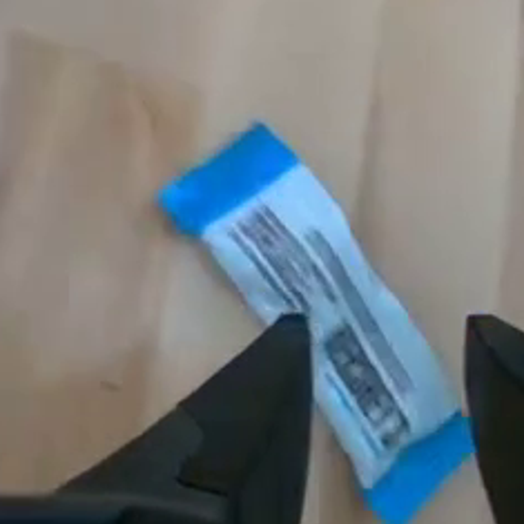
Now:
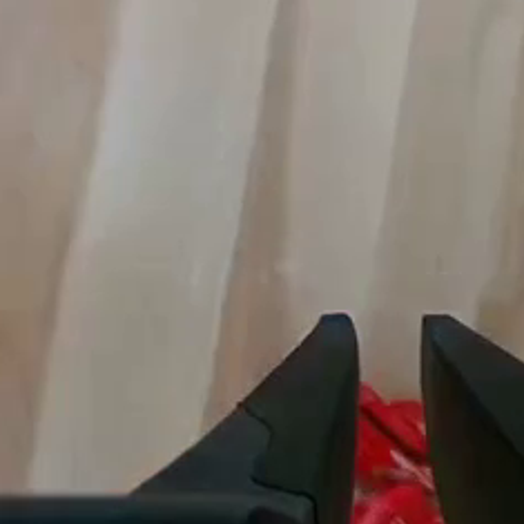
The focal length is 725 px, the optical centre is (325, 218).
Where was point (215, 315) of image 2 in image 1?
out of view
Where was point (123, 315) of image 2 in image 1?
out of view
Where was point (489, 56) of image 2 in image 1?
out of view
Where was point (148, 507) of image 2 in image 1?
on the gripper
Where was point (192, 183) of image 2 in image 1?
out of view
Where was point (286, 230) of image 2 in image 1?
out of view
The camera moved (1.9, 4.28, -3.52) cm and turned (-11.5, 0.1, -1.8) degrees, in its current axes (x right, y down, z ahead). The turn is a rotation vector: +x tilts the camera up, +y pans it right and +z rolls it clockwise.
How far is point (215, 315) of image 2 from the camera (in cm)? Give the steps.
In image 1: out of view, so can't triangulate
Depth by eye ≈ 20.8 cm
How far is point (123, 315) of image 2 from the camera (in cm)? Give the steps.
In image 1: out of view, so can't triangulate
Depth by eye ≈ 19.7 cm
